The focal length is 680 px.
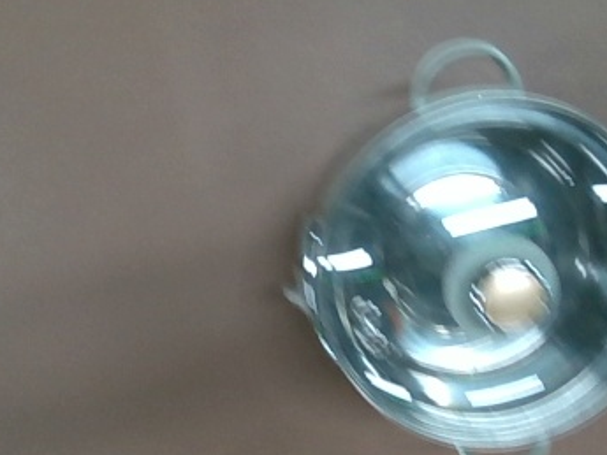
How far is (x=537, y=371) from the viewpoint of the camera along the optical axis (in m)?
0.512

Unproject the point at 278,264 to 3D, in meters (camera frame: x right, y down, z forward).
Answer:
(-0.021, 0.033, 0.596)

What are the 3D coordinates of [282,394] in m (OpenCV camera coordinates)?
(-0.019, 0.153, 0.610)

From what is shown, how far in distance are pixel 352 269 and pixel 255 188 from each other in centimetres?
12.7

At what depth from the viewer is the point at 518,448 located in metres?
0.606

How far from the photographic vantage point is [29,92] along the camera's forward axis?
588 millimetres

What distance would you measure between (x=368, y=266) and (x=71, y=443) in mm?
336

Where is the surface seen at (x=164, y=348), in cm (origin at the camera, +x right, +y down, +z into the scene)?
(-12.5, 11.0, 60.9)

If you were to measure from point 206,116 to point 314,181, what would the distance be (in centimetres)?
10.5

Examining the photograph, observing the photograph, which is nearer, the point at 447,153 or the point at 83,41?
the point at 447,153

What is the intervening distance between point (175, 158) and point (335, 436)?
0.942 ft

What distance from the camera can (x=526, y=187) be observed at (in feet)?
1.696

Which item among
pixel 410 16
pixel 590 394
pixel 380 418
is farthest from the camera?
pixel 380 418

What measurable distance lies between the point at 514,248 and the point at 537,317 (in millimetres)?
45

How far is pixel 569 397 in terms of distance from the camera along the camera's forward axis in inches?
19.36

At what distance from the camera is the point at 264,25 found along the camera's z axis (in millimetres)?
573

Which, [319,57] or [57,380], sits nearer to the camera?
[319,57]

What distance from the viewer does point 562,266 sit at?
0.516 meters

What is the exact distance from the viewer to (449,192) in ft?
1.763

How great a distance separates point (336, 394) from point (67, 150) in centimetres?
31.8

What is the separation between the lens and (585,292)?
510 mm

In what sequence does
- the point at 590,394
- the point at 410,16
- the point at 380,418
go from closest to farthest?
the point at 590,394 → the point at 410,16 → the point at 380,418

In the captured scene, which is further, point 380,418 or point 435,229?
point 380,418
